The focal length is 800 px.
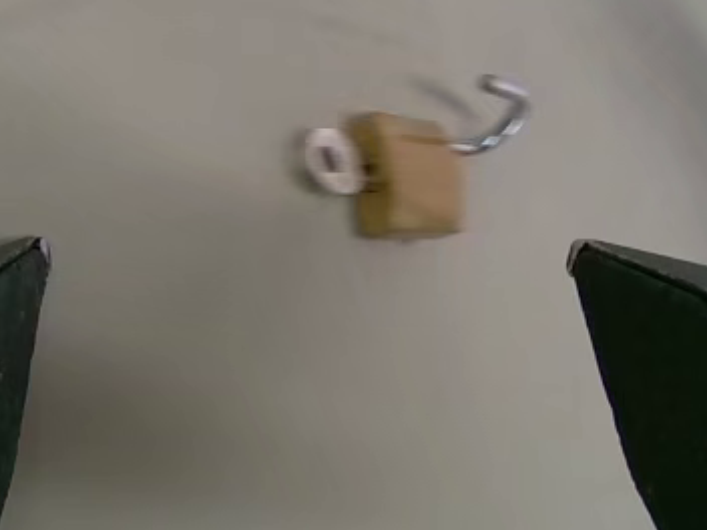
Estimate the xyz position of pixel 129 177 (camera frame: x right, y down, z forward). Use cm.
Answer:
(-3.2, -1.2, 10.9)

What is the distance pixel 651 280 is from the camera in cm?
9.0

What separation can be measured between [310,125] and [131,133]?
39 mm

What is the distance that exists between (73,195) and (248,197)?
0.106 ft

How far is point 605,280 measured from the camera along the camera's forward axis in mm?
101

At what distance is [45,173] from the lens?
0.324 ft

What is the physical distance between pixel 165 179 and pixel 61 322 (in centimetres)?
2.7

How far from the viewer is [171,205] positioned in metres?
0.114

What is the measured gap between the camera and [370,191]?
5.89 inches

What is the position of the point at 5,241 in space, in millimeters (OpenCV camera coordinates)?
(-43, -3, 93)

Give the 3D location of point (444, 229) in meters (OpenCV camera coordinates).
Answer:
(0.017, -0.007, 0.160)

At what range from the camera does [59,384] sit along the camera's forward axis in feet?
0.314

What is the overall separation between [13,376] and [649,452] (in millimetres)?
70

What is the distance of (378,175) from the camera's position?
0.493 ft

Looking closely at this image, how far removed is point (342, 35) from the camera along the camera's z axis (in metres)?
0.147

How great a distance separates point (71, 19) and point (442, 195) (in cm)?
8.2

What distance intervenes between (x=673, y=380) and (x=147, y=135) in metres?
0.074

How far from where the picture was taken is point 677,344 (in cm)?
8.5
